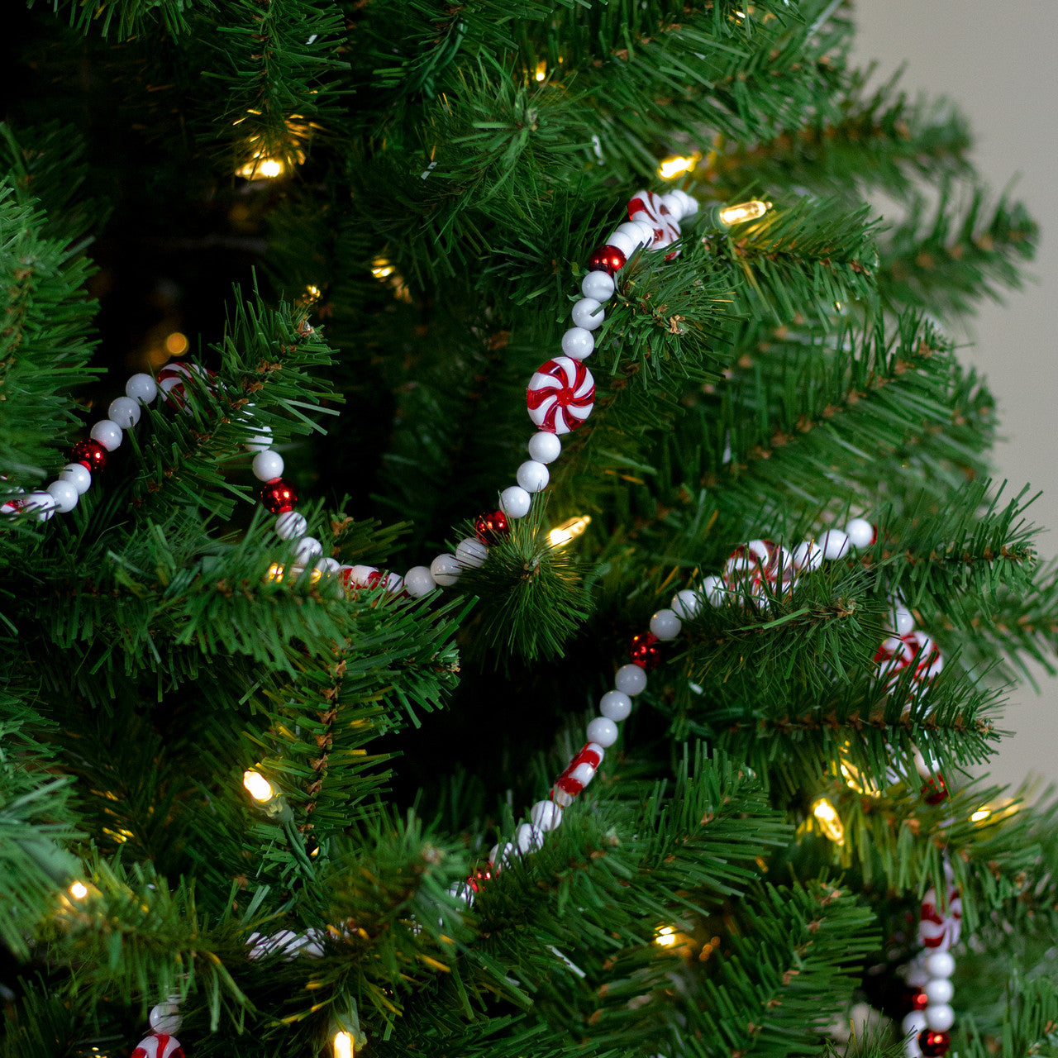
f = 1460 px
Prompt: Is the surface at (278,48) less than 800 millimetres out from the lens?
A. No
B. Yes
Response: B

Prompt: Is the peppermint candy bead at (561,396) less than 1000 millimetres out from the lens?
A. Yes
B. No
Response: A

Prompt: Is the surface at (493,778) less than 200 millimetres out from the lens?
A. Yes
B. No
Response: B

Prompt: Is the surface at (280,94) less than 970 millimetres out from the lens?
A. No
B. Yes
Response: B

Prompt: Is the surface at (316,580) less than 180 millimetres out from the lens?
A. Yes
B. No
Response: B

